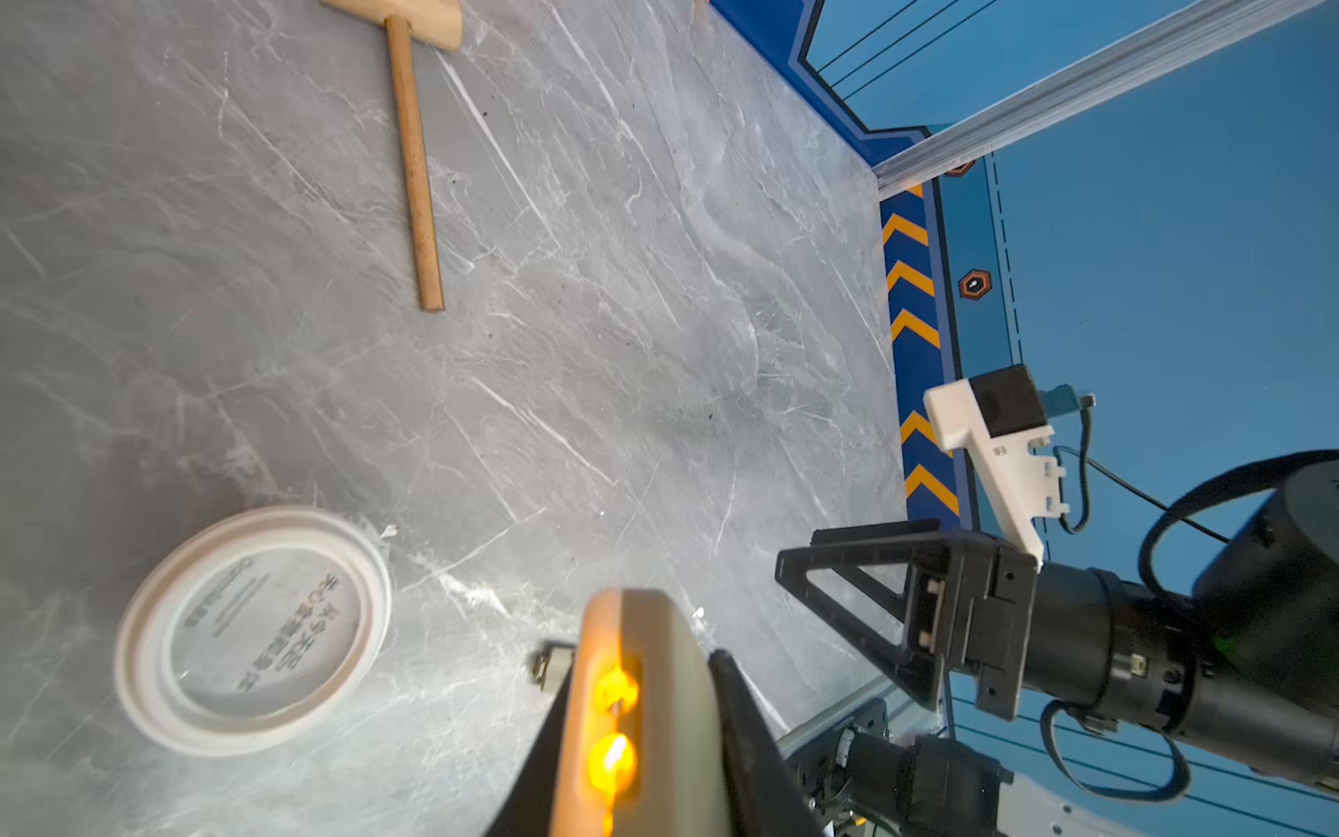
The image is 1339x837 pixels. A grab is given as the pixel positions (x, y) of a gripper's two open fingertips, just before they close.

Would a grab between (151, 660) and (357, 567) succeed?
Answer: No

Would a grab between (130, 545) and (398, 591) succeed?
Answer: Yes

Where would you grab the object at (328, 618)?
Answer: [[84, 688], [395, 551]]

